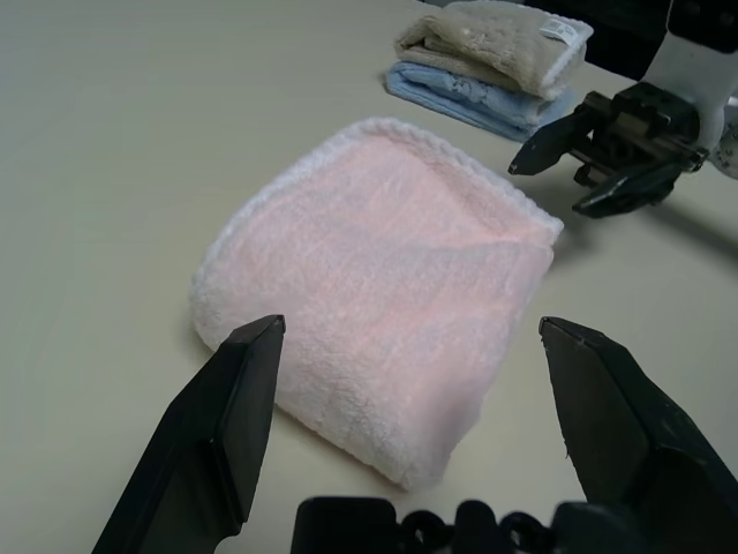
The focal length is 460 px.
1. Say which is nearer to the lens: the small white label or the towel seen at (400, 259).
(1) the small white label
(2) the towel
2
2. would the towel seen at (400, 259) be more than 0.06 m across
(1) No
(2) Yes
2
